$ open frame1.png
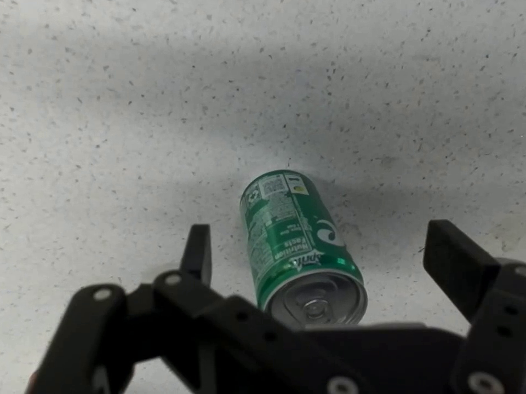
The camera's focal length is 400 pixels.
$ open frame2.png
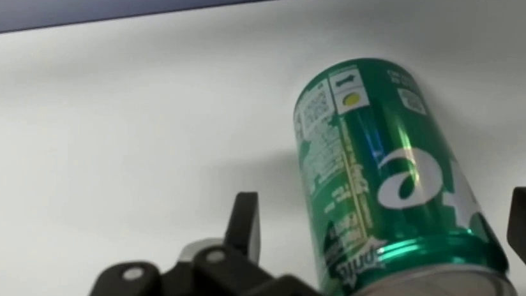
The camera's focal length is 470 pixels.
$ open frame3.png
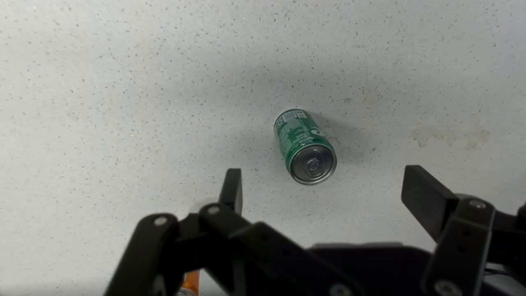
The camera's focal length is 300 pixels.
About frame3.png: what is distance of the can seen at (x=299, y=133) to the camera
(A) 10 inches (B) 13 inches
B
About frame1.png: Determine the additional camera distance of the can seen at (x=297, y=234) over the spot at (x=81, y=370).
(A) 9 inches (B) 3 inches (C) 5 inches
C
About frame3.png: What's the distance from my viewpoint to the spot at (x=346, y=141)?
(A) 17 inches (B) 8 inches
A
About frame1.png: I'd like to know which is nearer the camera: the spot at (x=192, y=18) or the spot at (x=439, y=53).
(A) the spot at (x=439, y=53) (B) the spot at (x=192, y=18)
B
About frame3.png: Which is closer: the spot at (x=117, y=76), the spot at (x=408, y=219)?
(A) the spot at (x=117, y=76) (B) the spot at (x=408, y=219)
A
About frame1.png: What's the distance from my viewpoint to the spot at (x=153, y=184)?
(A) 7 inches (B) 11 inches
B
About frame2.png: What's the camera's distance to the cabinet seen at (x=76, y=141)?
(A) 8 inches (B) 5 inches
A
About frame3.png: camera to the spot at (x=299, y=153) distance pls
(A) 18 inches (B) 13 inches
B
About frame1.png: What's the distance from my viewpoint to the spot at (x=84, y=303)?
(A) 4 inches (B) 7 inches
A
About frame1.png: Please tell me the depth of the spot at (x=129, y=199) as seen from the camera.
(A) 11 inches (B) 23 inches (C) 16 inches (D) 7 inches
A
